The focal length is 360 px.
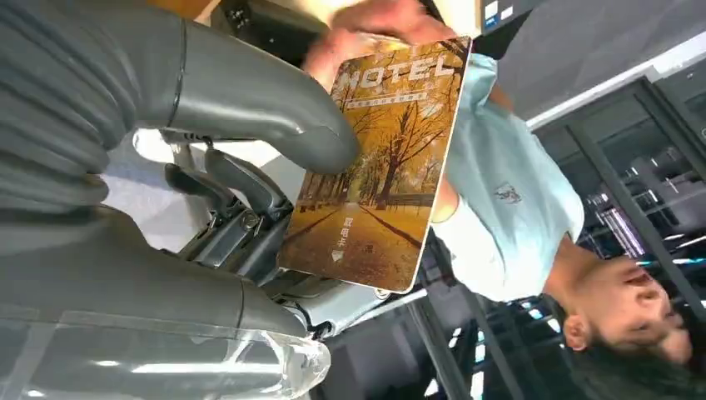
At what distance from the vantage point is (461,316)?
11.256 ft

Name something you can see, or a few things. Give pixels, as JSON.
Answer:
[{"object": "card", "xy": [375, 167]}]

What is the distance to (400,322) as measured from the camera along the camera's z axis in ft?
11.348

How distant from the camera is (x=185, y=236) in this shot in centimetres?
273.3
